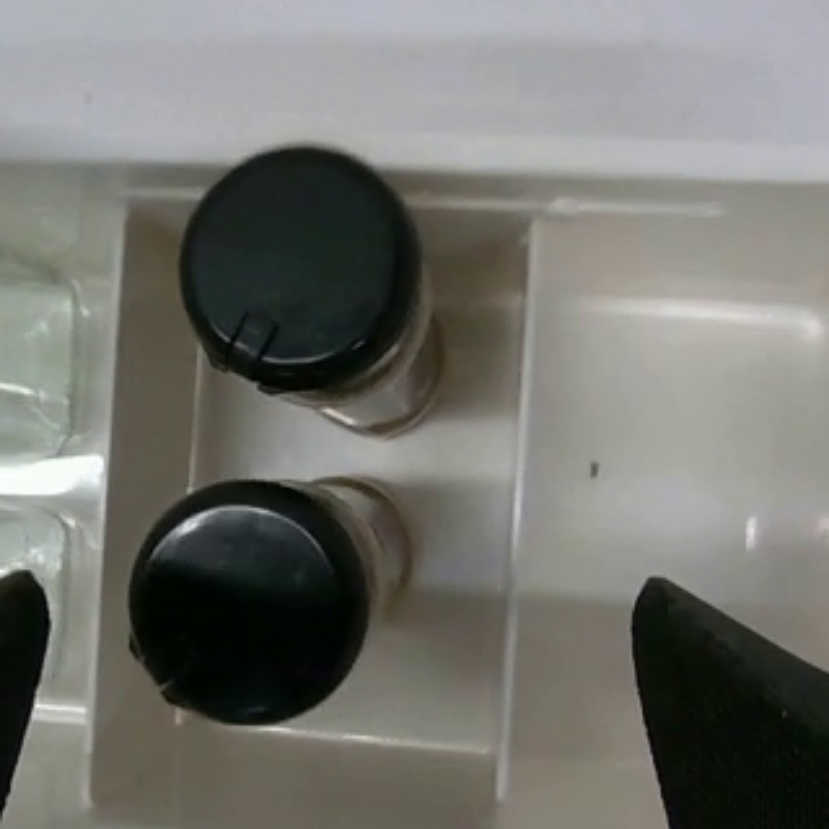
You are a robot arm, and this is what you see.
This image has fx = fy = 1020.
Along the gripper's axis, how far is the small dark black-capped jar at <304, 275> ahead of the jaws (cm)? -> 4.9cm
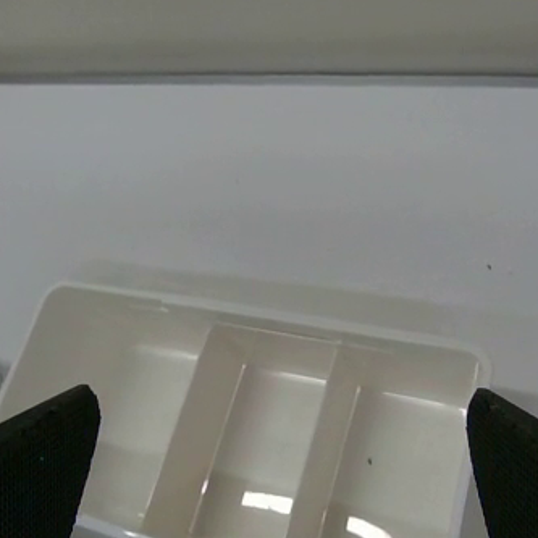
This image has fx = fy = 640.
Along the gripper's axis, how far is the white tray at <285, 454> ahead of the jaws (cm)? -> 12.2cm
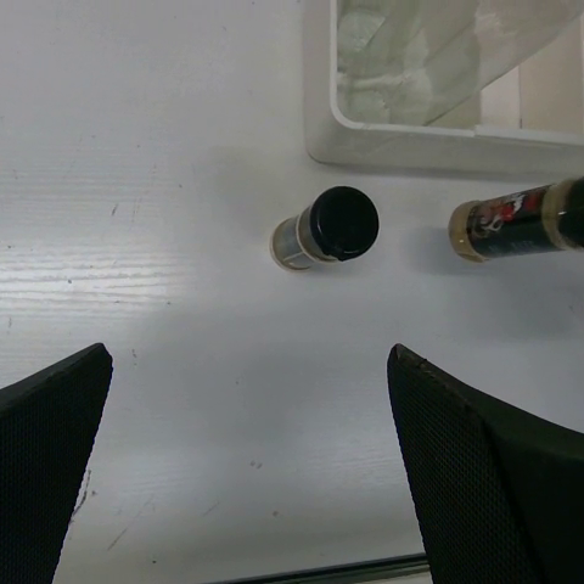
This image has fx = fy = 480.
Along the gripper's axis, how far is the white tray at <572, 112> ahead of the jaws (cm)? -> 25.2cm
